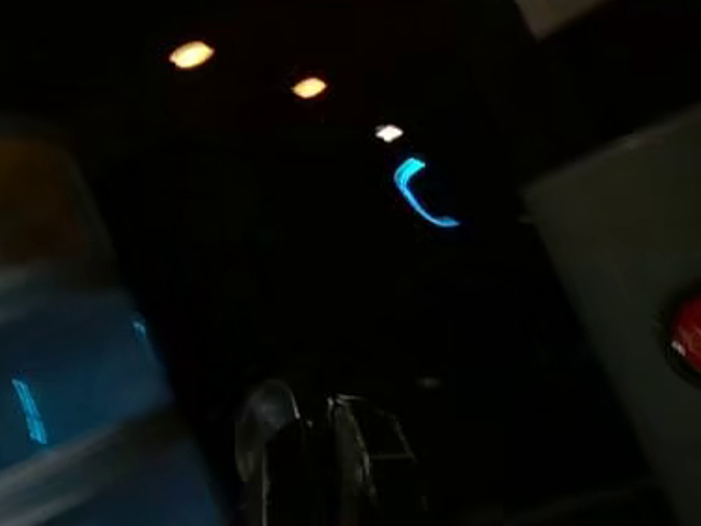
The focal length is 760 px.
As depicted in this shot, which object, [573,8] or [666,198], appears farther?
[573,8]

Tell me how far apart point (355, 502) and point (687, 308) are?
10.95 inches

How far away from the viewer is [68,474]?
0.409 metres

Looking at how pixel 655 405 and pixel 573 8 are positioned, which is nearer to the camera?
pixel 655 405

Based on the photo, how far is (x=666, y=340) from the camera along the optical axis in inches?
13.06

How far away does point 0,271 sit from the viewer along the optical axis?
1.490 ft

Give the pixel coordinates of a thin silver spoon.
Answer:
(269, 418)

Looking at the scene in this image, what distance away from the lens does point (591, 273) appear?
0.348m

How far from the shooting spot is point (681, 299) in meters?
0.325

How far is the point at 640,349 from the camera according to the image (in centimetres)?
34.1

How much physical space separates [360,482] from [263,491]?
1.1cm

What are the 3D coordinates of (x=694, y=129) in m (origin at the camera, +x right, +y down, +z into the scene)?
(0.134, -0.052, 0.318)

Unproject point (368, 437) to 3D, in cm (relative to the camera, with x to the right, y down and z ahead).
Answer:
(0.2, 2.1, 8.9)

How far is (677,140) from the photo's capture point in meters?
0.319

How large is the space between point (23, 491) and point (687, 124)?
0.366m

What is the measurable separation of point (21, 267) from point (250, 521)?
43.5 cm

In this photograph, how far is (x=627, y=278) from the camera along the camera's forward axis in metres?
0.336
